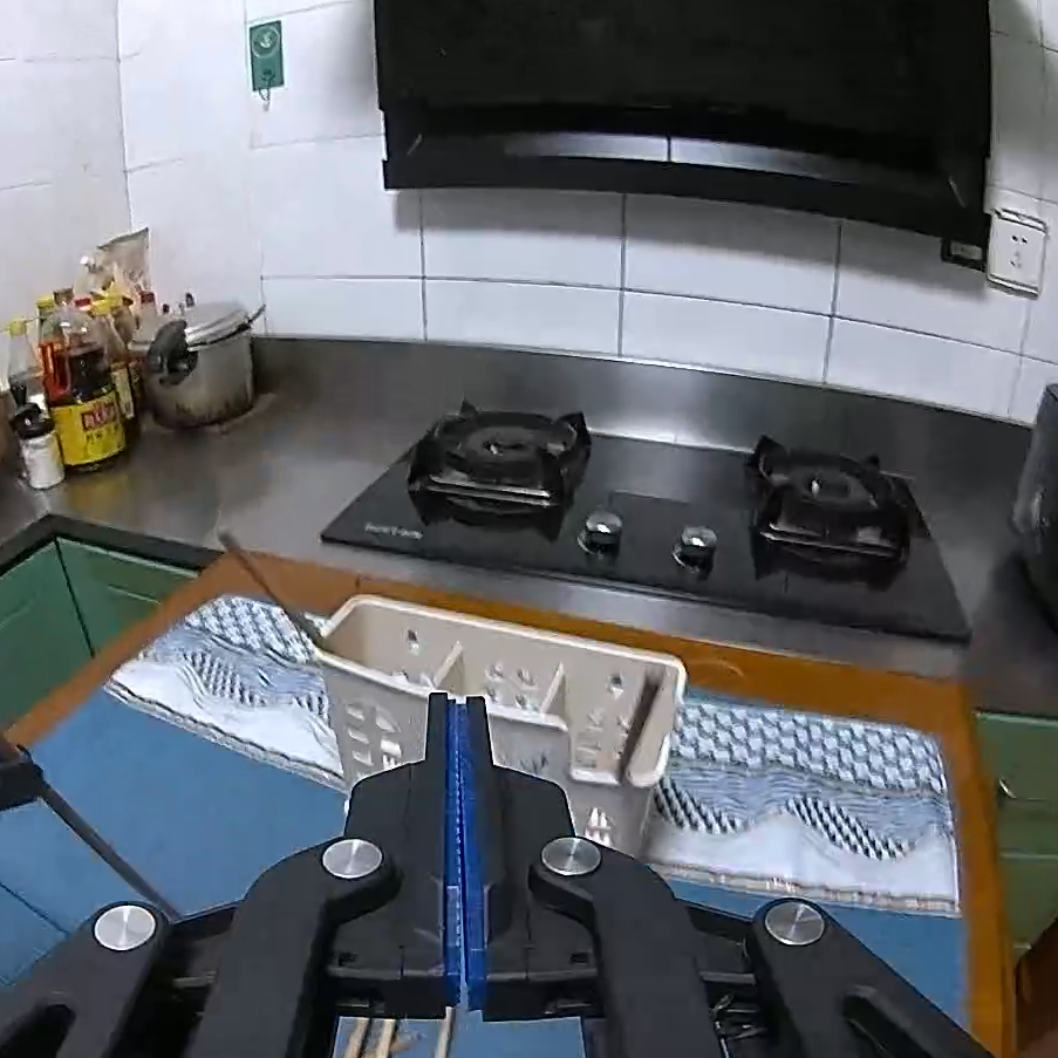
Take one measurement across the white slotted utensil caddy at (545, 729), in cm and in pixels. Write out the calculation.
True size ≈ 18.9 cm
Opposite edges: (324, 677), (667, 758)
Size in the image = √((667 - 324)² + (758 - 677)²) = 352 px
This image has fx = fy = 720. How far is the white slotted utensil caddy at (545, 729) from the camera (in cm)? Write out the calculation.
Distance = focal length × true size / size in the image = 720 × 18.9 / 352 = 38.7 cm
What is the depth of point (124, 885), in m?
0.390
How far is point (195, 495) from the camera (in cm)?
97.8
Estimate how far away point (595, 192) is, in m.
0.982
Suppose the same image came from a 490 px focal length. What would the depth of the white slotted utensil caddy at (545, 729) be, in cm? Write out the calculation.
Distance = focal length × true size / size in the image = 490 × 18.9 / 352 = 26.3 cm
